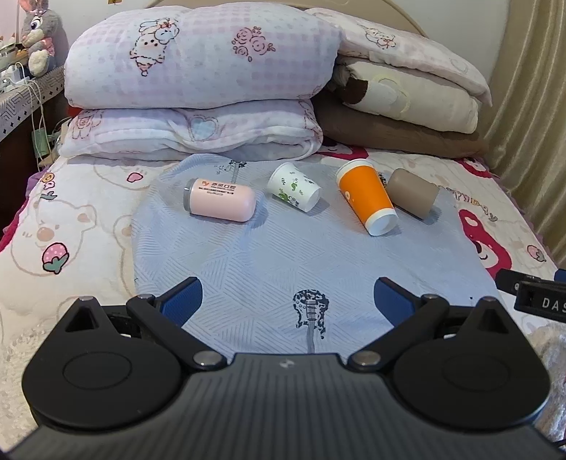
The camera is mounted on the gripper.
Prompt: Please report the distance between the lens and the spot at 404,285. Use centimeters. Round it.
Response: 39 centimeters

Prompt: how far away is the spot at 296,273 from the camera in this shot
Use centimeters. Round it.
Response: 39 centimeters

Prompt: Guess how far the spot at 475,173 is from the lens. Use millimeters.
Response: 743 millimeters

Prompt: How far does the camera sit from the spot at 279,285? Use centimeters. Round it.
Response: 37 centimeters

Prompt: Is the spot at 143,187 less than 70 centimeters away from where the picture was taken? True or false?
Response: true

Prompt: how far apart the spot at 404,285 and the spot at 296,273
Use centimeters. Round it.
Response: 17 centimeters

